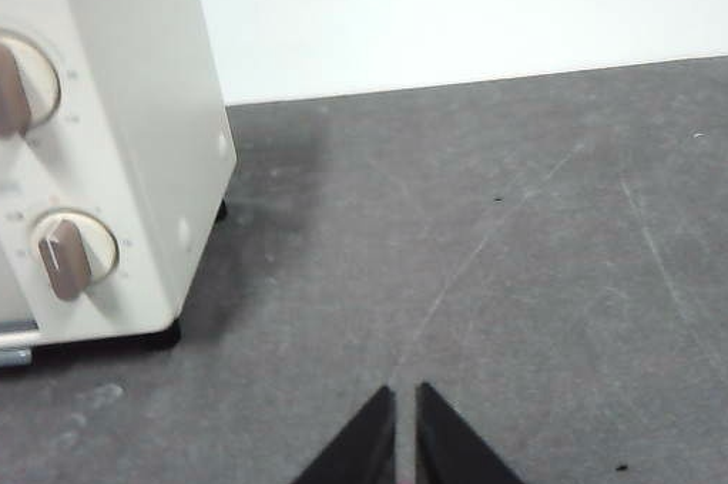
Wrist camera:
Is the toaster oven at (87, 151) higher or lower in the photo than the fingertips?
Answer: Higher.
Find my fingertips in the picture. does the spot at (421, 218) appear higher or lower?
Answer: Higher.
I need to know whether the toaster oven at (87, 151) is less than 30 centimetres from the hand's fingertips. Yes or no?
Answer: Yes.
